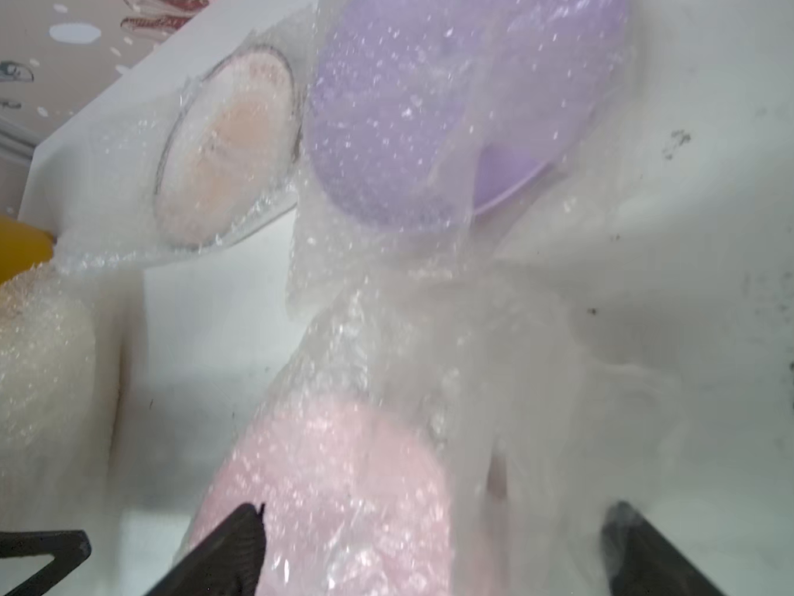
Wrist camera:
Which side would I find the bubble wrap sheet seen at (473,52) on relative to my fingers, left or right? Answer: Right.
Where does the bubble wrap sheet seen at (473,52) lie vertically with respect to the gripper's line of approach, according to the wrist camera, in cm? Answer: 10.4 cm up.
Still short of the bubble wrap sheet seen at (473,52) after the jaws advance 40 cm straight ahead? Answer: Nope.
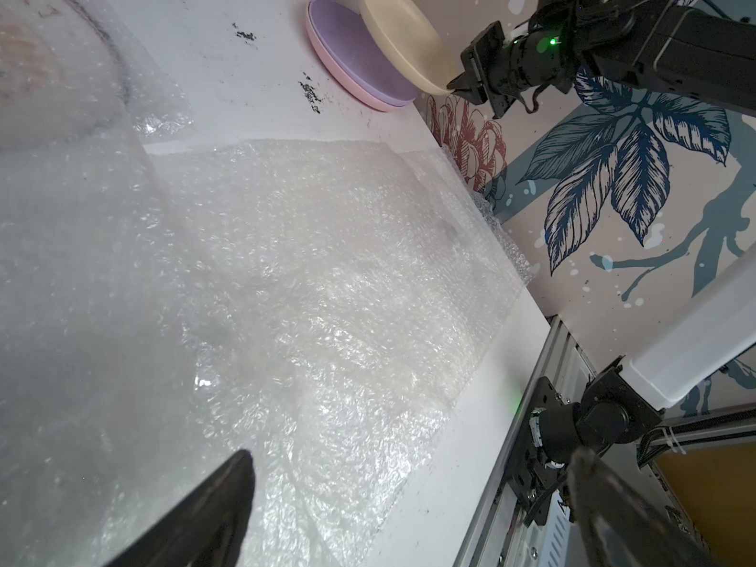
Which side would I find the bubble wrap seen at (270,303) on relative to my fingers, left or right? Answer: Left.
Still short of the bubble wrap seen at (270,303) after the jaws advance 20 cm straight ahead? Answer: Nope.
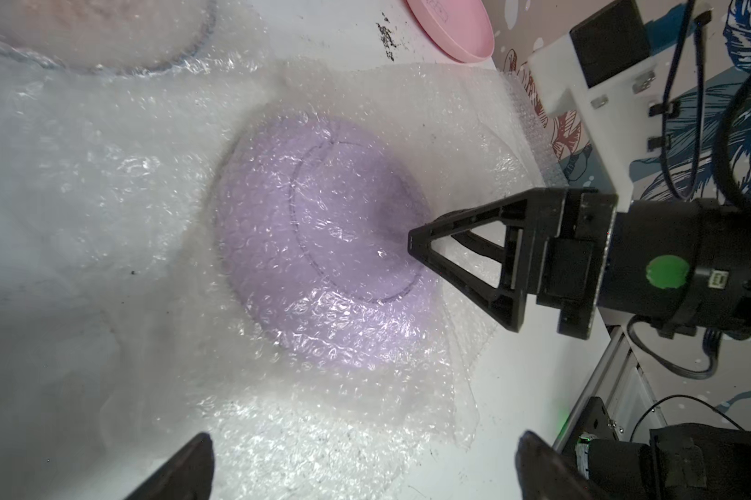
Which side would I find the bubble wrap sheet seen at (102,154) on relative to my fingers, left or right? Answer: Left.
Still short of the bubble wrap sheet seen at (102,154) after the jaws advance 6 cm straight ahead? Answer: Yep.
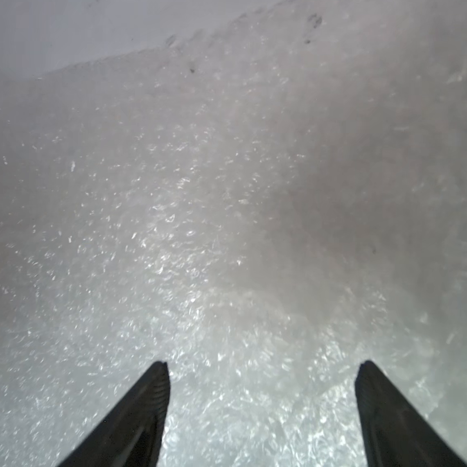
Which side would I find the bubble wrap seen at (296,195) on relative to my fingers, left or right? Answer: Right.
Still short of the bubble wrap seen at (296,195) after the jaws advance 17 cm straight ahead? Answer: Nope.
